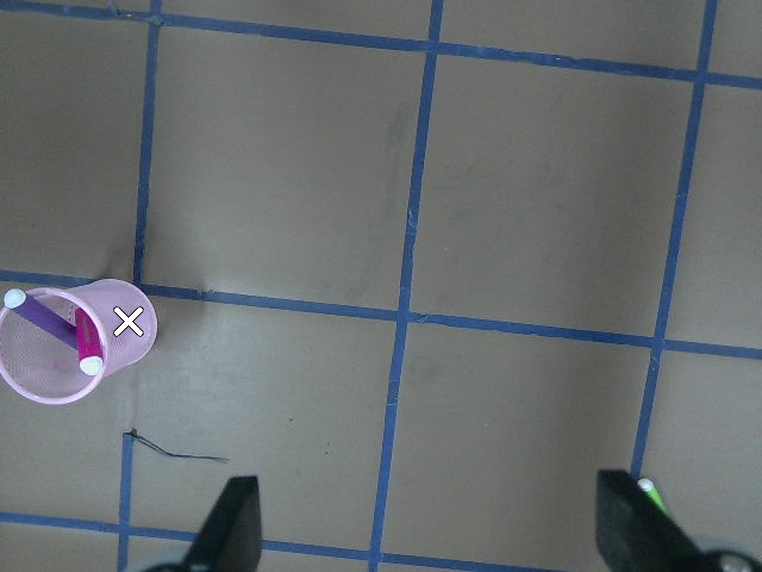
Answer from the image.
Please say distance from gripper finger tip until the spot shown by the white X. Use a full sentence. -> The distance separating the spot shown by the white X from the fingertips is 14.7 inches.
